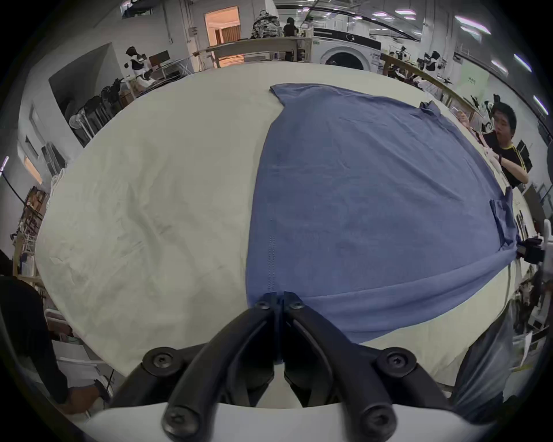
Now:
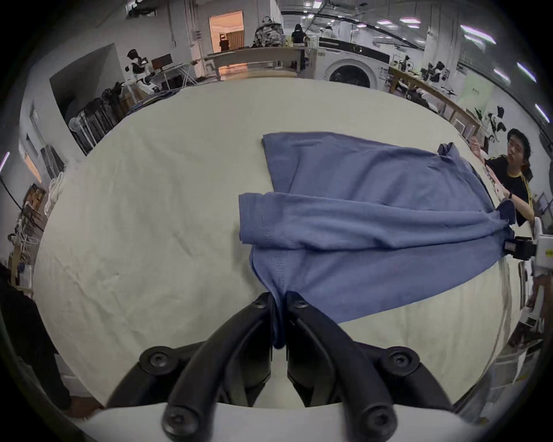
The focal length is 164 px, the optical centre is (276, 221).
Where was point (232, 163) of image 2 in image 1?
[247, 102]
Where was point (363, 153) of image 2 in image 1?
[351, 98]
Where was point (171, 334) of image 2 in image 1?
[184, 207]
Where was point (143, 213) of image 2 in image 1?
[169, 135]
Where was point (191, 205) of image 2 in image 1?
[214, 122]
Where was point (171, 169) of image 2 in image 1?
[194, 110]
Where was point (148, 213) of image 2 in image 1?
[174, 133]
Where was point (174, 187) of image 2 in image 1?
[199, 117]
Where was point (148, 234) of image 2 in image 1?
[174, 143]
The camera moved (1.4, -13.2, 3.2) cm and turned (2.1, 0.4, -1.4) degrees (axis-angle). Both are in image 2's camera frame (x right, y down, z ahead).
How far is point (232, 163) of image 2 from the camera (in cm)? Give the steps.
Same point in image 1: (247, 102)
Lens distortion: too large to triangulate
Depth by eye ≈ 23.5 cm
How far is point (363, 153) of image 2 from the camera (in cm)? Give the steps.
Same point in image 1: (351, 98)
Lens distortion: too large to triangulate
Depth by eye ≈ 23.9 cm
